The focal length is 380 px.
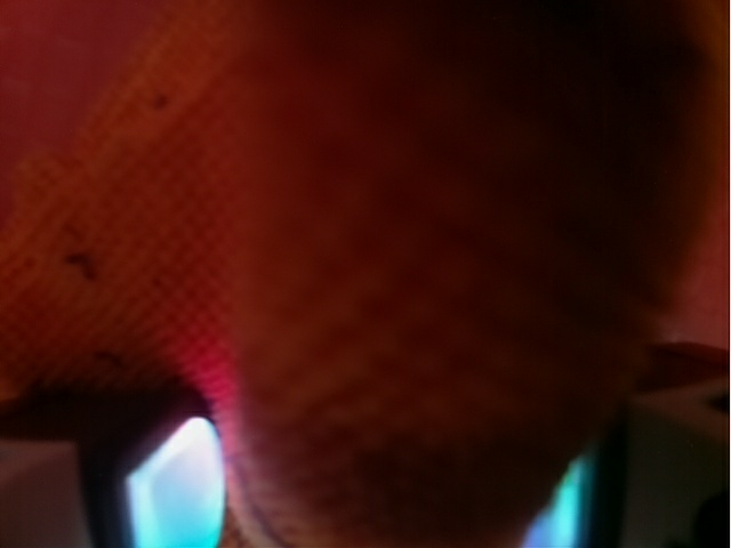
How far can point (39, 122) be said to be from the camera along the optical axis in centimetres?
5.1

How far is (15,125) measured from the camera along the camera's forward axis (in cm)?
5.0

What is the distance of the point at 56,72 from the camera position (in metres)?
0.05

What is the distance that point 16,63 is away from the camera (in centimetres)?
4.9

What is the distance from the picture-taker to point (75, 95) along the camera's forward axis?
51mm

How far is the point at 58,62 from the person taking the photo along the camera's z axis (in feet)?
0.16
